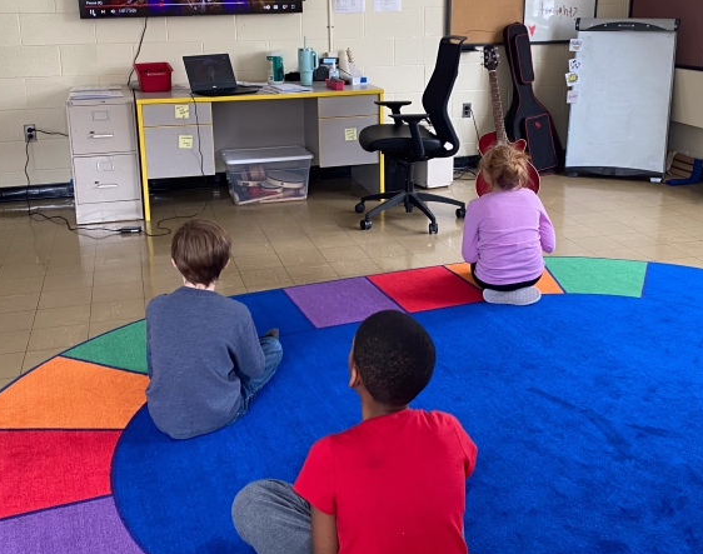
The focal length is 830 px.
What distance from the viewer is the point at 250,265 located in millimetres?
4351

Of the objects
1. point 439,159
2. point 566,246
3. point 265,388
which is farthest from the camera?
point 439,159

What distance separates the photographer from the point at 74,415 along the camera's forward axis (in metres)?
2.86

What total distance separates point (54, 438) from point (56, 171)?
336 cm

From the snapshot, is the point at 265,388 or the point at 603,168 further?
the point at 603,168

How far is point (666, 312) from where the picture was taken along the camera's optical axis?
3570mm

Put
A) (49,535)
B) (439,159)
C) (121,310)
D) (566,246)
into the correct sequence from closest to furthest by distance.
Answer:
1. (49,535)
2. (121,310)
3. (566,246)
4. (439,159)

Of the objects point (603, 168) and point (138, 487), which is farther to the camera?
point (603, 168)

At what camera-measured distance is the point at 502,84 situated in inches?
249

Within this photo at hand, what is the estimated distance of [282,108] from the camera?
5928 mm

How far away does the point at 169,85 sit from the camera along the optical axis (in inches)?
212

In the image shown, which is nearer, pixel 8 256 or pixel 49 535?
pixel 49 535

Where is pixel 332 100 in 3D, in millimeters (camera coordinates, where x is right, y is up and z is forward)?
(-125, 1138, 5327)

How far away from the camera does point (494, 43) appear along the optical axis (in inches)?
244

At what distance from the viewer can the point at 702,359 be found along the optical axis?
313cm

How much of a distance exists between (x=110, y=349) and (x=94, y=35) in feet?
9.51

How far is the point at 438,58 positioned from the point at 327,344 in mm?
2398

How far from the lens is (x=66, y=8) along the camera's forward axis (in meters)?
5.37

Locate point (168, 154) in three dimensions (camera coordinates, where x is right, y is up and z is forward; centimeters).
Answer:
(-112, 75, 512)

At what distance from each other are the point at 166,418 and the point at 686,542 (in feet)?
5.05

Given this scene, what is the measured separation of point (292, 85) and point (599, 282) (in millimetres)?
2581

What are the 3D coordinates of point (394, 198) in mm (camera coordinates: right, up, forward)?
(265, 483, 5071)

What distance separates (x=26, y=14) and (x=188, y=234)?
351cm
